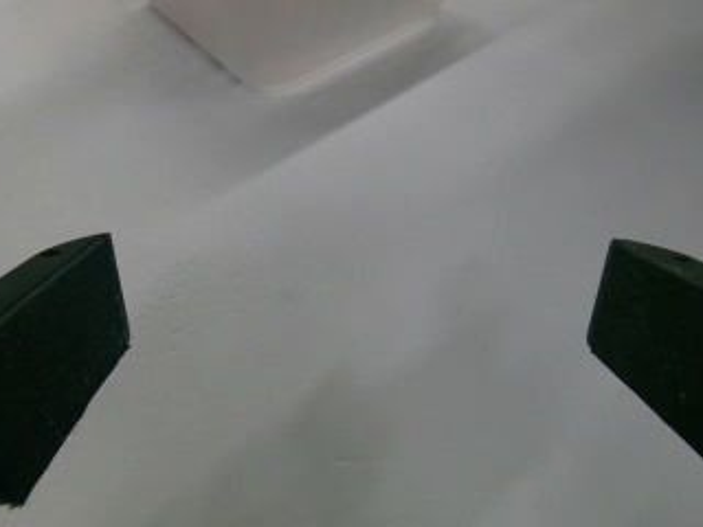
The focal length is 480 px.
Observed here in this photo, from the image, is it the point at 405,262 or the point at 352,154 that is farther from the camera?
the point at 352,154

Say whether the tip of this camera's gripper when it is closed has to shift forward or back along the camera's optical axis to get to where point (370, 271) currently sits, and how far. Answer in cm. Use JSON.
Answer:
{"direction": "forward", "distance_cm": 6.0}

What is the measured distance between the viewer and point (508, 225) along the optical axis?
183 mm

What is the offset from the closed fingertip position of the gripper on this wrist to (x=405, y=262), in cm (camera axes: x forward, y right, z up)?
(6.2, 1.6, 0.2)

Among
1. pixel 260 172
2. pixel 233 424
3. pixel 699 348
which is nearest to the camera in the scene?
pixel 699 348

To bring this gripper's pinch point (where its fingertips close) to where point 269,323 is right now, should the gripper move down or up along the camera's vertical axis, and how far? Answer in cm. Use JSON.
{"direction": "down", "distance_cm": 1.8}

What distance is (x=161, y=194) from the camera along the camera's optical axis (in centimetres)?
19.5

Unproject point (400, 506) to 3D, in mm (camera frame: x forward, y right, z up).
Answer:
(130, 13, -66)

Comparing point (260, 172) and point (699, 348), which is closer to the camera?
point (699, 348)

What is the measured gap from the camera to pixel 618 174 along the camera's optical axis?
0.645ft

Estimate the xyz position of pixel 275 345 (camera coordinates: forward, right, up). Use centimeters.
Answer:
(15.7, -2.5, -2.7)

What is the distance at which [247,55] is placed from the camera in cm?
22.5

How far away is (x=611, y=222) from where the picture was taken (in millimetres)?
183

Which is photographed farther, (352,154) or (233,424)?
(352,154)

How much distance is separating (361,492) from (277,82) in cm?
18.9

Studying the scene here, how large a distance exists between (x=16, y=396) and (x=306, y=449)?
3.53 inches

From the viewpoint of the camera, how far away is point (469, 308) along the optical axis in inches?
6.43

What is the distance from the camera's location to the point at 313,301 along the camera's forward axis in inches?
6.52

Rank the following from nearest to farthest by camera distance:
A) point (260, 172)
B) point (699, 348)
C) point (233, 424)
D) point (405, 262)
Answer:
point (699, 348)
point (233, 424)
point (405, 262)
point (260, 172)

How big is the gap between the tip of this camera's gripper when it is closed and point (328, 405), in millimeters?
54

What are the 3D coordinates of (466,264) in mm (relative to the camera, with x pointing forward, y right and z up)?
(173, 41, 0)

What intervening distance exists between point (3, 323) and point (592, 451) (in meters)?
0.145

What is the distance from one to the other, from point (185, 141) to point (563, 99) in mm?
174

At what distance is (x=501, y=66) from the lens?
23.9 centimetres

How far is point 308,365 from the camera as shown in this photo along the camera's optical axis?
153 millimetres

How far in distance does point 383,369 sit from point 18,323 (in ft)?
0.352

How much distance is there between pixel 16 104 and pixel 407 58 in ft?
0.658
